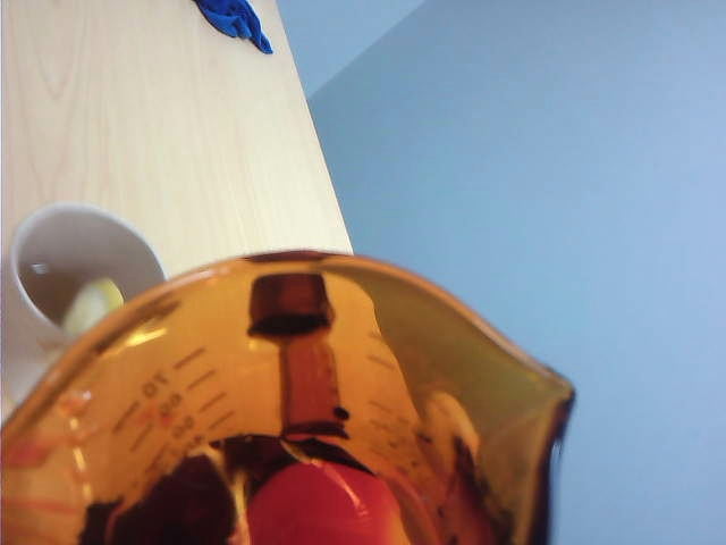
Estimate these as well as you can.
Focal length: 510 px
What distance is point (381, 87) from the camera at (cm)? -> Roughly 218.5cm from the viewpoint.
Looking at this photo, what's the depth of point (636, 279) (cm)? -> I'd say 143.9cm.
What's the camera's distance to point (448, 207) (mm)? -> 1862mm, roughly.
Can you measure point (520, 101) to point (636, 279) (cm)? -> Roughly 72.3cm in a straight line.
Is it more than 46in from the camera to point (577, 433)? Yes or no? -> yes
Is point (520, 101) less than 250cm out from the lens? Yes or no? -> yes
